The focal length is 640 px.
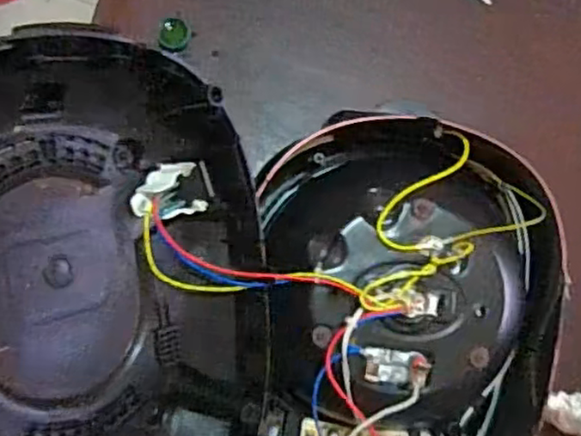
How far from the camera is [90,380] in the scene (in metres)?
0.43

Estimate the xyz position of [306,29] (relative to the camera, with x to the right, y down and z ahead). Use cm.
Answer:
(1.6, -20.1, 72.2)

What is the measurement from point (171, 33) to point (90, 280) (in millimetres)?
331

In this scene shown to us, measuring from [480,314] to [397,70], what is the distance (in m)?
0.34

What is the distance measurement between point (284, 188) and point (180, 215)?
0.15 metres

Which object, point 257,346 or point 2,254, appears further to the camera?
point 257,346

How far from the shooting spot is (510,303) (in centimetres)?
49.5

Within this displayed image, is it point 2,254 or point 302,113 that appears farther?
point 302,113

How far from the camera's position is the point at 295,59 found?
72.0 centimetres

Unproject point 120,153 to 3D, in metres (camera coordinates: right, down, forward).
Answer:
(-0.115, -0.043, 0.437)

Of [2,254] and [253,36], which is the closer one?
[2,254]

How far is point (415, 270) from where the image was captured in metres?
0.47

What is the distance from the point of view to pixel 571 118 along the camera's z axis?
0.72 meters

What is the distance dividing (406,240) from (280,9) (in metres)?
0.35

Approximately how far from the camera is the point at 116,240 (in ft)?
1.45

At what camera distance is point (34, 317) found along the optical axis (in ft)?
1.32

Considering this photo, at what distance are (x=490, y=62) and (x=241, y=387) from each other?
45.7 cm

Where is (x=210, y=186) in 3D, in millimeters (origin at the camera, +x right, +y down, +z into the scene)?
(-57, -22, 461)

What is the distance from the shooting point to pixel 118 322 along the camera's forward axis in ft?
1.46

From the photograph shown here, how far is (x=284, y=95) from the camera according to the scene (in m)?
0.72

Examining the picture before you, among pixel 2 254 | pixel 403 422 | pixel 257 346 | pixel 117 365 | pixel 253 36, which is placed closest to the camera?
pixel 2 254

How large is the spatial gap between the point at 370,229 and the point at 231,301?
0.12 m

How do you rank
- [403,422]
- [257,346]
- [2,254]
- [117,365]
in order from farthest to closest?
[403,422]
[257,346]
[117,365]
[2,254]
